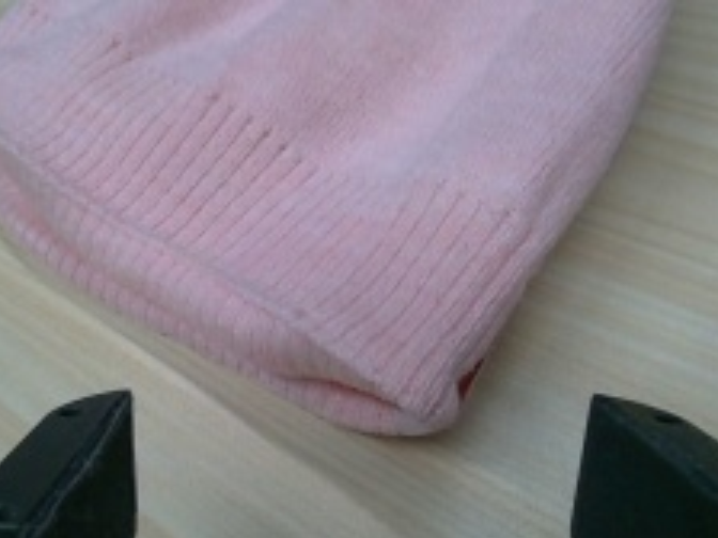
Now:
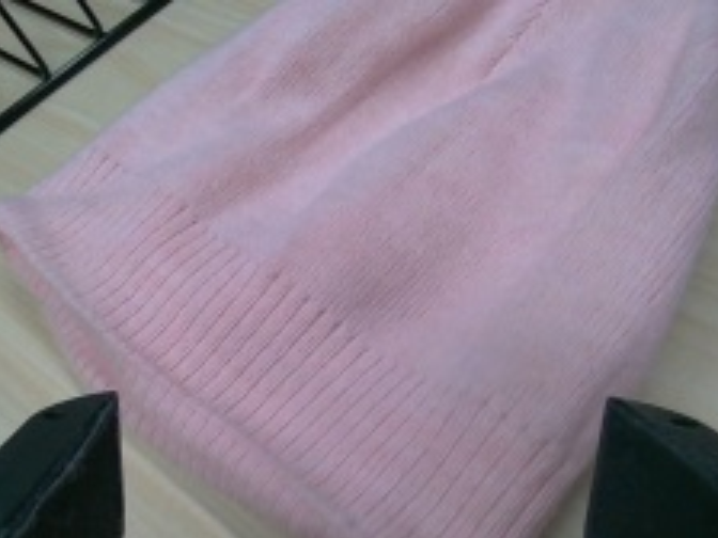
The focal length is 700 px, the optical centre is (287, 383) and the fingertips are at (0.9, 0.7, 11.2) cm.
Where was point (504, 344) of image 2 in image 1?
[460, 128]
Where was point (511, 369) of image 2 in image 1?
[468, 149]
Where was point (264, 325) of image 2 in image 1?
[206, 148]
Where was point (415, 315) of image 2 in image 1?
[366, 135]
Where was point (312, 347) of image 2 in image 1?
[258, 170]
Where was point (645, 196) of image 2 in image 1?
out of view
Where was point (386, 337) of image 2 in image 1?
[337, 157]
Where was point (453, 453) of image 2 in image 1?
[409, 239]
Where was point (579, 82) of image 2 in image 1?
out of view
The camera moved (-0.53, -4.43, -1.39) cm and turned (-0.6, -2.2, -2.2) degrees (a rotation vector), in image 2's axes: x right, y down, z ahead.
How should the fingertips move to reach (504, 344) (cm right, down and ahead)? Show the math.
Match in image 1: (460, 128)
Lens distortion: small
Corrected for the turn = (460, 128) rotated by (0.6, 2.2, 2.2) degrees = (500, 124)
Disparity in y = 124 - 344 = -220 px
Pixels from centre = 124 - 383 = -259 px
Depth = (focal length * move down - pixels from centre * move ahead) / disparity = (700 * (-4.43) - (-259) * (-1.39)) / (-220) = (-3101 - 360.01) / (-220) = -3461.01 / (-220) = 15.7 cm
Right of the camera = (x - centre x) * depth / focal length = (504 - 287) * 15.7 / 700 = 4.9 cm
Down from the camera = (y - centre y) * depth / focal length = (344 - 383) * 15.7 / 700 = -0.9 cm
From the fingertips = (right, down, depth) - fingertips = (4.9, -0.9, 15.7) - (0.9, 0.7, 11.2) = (4.0, -1.6, 4.5) cm
Between the fingers? no
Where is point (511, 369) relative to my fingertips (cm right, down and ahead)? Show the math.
Match in image 1: (468, 149)
Lens distortion: small
Corrected for the turn = (468, 149) rotated by (0.6, 2.2, 2.2) degrees = (507, 146)
Disparity in y = 146 - 369 = -223 px
Pixels from centre = 146 - 383 = -237 px
Depth = (focal length * move down - pixels from centre * move ahead) / disparity = (700 * (-4.43) - (-237) * (-1.39)) / (-223) = (-3101 - 329.43) / (-223) = -3430.43 / (-223) = 15.4 cm
Right of the camera = (x - centre x) * depth / focal length = (511 - 287) * 15.4 / 700 = 4.9 cm
Down from the camera = (y - centre y) * depth / focal length = (369 - 383) * 15.4 / 700 = -0.3 cm
From the fingertips = (right, down, depth) - fingertips = (4.9, -0.3, 15.4) - (0.9, 0.7, 11.2) = (4.0, -1.0, 4.2) cm
Between the fingers? no
